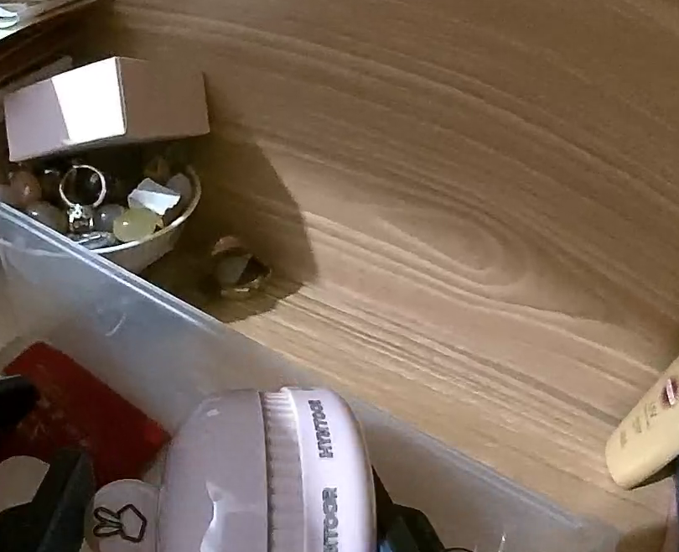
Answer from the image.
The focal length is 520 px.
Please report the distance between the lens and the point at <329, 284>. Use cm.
29.0 cm

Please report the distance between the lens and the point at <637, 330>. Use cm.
24.6 cm

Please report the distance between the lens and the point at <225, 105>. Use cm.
24.8 cm

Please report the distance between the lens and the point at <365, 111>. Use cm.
23.3 cm

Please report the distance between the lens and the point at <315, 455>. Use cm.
8.9 cm

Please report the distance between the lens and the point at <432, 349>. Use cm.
28.6 cm

